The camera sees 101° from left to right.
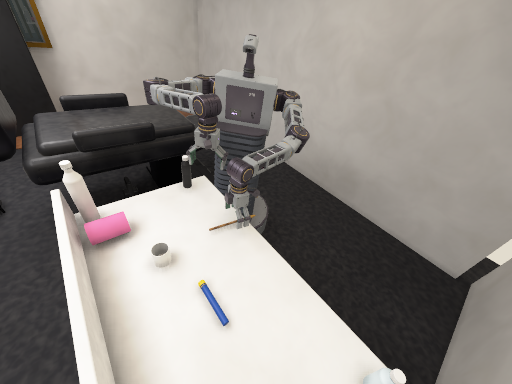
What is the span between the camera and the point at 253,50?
40.84 inches

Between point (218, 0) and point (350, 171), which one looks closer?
point (350, 171)

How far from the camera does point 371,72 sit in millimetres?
1888

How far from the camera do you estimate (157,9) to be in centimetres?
324.4

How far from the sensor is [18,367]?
108.1 cm

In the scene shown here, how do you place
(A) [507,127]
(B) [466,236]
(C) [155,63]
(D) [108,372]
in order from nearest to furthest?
1. (D) [108,372]
2. (A) [507,127]
3. (B) [466,236]
4. (C) [155,63]

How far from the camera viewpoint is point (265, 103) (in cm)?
118.8

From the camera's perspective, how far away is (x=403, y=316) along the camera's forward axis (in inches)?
61.43

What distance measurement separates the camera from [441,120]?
1.628 m

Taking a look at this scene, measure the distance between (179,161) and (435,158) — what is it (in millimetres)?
2320

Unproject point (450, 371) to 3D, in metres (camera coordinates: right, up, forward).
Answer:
(1.142, -1.054, 1.236)

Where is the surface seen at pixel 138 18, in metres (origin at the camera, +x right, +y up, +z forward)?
(-1.767, 2.609, 3.166)

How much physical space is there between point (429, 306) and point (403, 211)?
81.5 centimetres

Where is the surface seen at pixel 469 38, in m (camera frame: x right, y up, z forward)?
(1.414, 1.017, 1.395)

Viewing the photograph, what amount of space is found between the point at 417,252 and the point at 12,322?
3116 millimetres

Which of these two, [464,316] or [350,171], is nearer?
[464,316]

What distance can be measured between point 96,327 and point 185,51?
4.450 metres

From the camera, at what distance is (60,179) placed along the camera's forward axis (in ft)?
4.710

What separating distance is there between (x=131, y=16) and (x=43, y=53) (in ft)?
4.180

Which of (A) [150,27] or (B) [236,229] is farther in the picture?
(A) [150,27]

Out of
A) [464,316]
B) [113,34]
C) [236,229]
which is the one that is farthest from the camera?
[113,34]

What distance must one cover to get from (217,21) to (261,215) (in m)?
3.263

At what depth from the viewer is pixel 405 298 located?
1.675 m
